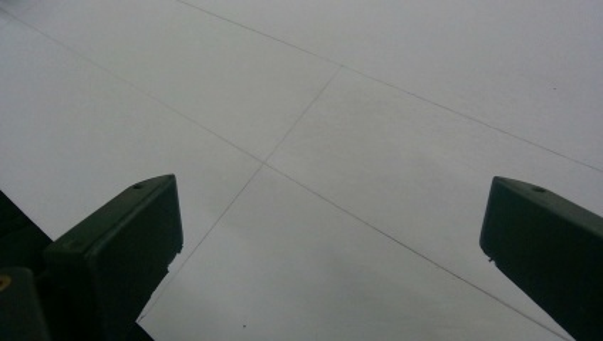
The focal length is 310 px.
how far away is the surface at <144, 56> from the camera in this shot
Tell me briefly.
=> Around 25.1 cm.
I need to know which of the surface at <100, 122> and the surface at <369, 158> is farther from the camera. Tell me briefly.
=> Farther: the surface at <100, 122>
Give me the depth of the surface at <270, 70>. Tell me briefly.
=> The camera is 22.9 cm from the surface at <270, 70>.
